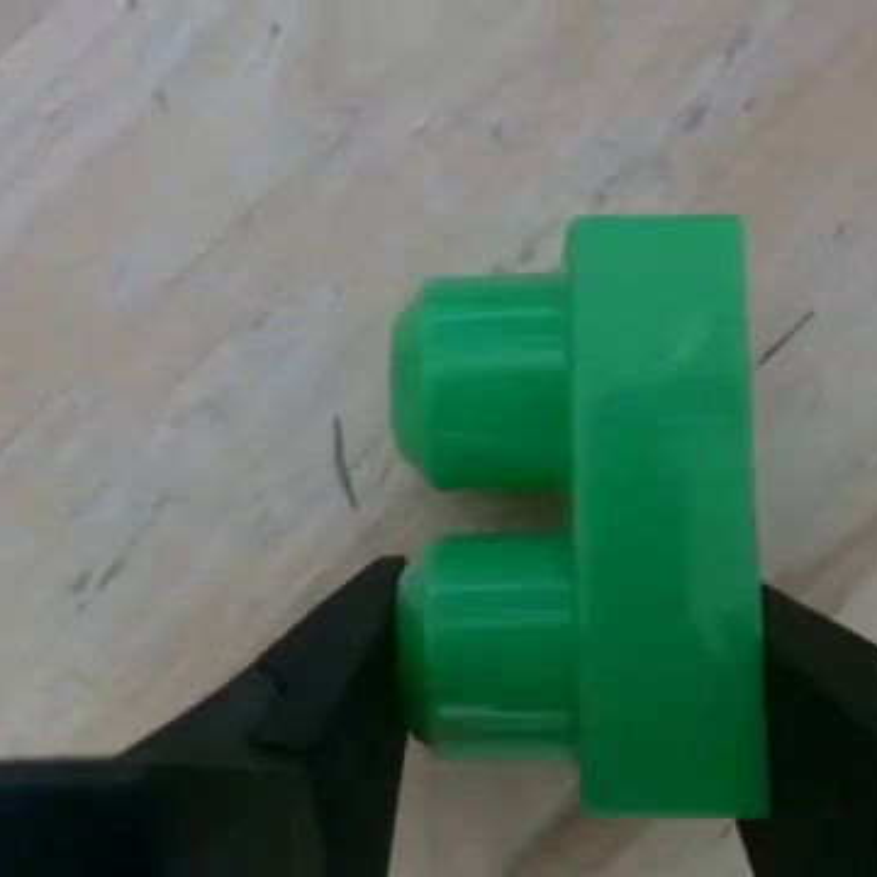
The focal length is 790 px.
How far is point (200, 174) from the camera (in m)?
0.121
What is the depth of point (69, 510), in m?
0.117
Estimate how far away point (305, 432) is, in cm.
11.7
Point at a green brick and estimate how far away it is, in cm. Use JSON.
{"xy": [622, 498], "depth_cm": 8.4}
